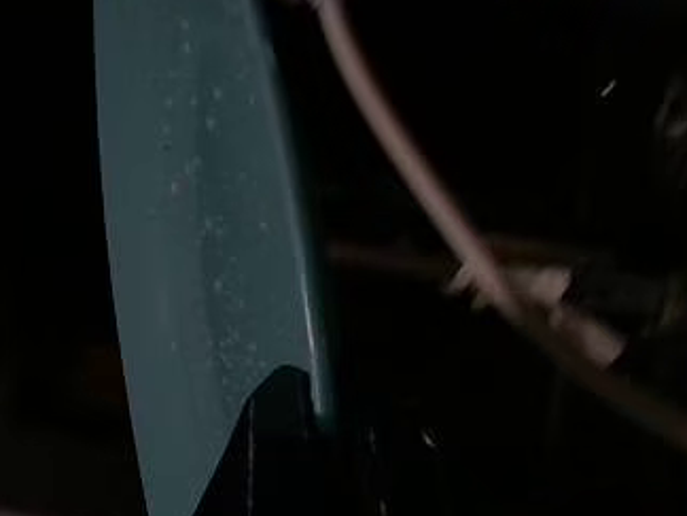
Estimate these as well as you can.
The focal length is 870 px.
Has the point at 109,158 got more than 52 cm of space between it and the camera? (Y/N)
Answer: N
Compute the depth of the point at 291,126 in camera coordinates.
Answer: 9.3 cm
How distant is the point at 287,376 from the point at 185,323?
Answer: 11.7 cm
Find the depth of the point at 185,323.
Answer: 20.5 cm
